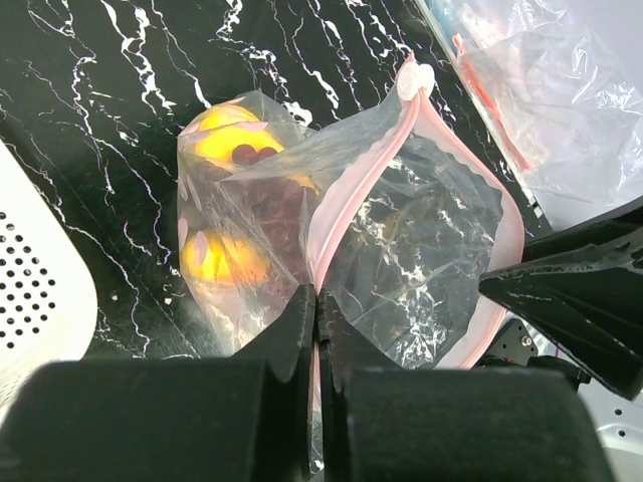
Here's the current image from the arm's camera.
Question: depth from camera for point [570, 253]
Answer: Approximately 18.3 centimeters.

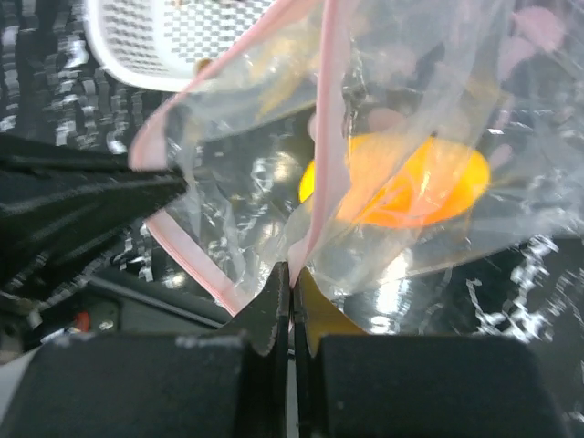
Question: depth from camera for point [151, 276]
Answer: Approximately 50.8 centimeters.

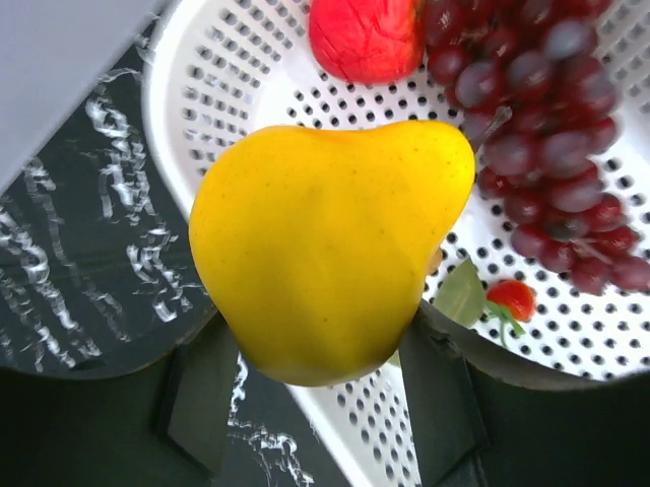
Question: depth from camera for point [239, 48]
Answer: Approximately 23.7 centimeters.

